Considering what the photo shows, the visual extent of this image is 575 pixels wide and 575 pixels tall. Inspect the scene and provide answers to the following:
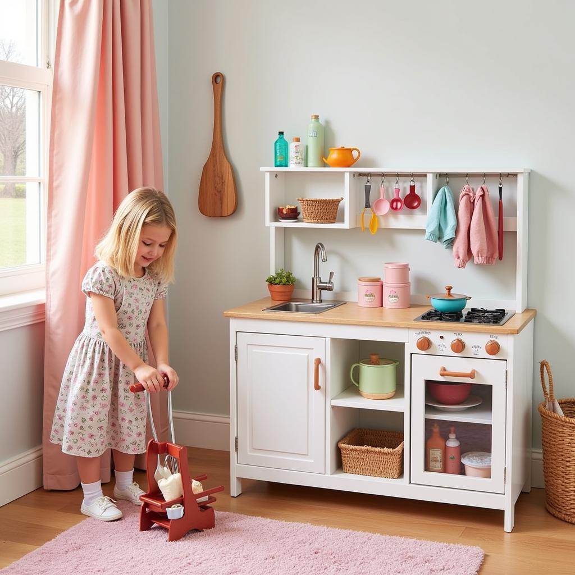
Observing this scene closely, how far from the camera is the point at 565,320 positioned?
306 centimetres

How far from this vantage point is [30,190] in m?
3.14

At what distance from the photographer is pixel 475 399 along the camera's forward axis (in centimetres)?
276

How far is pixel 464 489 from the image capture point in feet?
9.12

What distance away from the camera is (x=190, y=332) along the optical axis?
3682mm

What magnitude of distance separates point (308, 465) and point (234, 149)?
4.85ft

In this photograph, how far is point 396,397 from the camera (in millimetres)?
2979

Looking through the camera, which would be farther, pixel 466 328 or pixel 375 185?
pixel 375 185

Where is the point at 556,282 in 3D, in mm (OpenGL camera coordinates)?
(1082, 21, -3061)

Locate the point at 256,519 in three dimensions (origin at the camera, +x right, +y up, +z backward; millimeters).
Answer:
(-114, -859, -2820)

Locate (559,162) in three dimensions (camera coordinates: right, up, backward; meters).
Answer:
(1.07, 0.49, -3.00)

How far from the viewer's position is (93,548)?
2572mm

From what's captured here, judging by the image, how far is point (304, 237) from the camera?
3438 mm

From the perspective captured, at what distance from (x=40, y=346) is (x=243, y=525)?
3.65 ft

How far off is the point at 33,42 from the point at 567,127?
2160mm

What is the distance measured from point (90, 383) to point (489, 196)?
1.72 m

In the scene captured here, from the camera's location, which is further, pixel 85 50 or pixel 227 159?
pixel 227 159

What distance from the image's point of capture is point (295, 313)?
297cm

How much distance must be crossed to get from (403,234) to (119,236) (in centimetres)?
123

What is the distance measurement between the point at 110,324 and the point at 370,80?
151 cm
